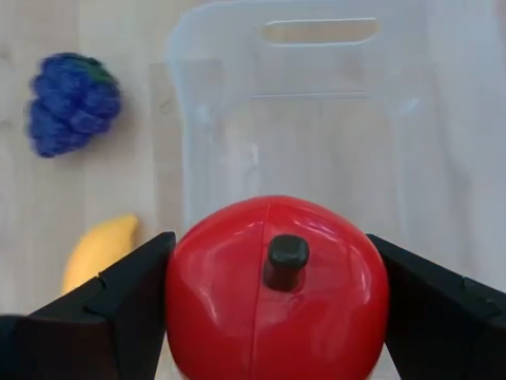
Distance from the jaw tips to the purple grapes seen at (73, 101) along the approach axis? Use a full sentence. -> The purple grapes seen at (73, 101) lies ahead of the gripper tips, along the gripper axis, by 9.1 centimeters.
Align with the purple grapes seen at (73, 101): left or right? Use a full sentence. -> Compared with the jaws, the purple grapes seen at (73, 101) is off to the left.
